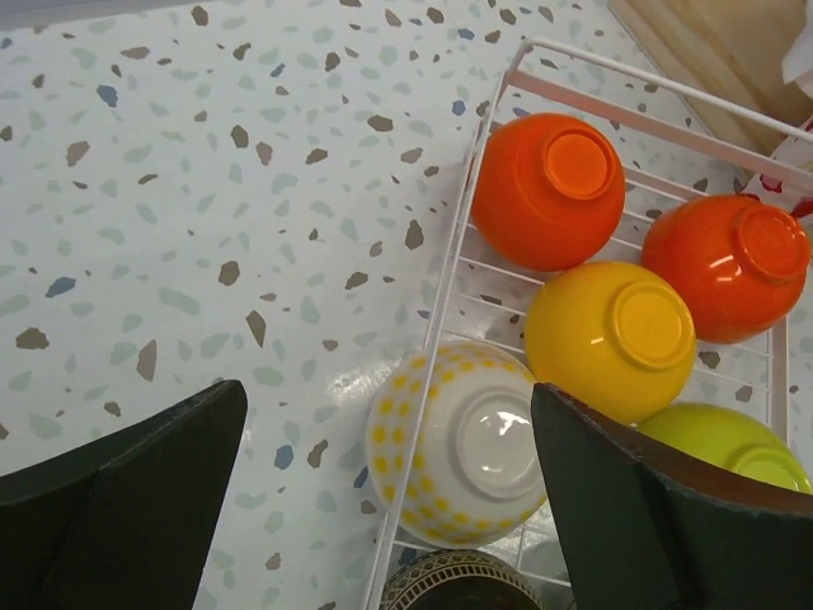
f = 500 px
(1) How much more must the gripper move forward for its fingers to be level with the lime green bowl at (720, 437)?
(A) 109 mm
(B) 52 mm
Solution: (B) 52 mm
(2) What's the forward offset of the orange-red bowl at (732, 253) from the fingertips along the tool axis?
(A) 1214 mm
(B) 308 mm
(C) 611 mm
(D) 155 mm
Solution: (D) 155 mm
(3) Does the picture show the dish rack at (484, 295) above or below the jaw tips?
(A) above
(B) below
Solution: (A) above
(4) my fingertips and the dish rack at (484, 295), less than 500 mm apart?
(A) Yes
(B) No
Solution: (A) Yes
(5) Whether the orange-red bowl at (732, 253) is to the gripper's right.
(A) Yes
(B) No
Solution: (A) Yes
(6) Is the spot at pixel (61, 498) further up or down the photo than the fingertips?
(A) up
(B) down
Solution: (B) down
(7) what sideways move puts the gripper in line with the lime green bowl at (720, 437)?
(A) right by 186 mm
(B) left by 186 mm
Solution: (A) right by 186 mm
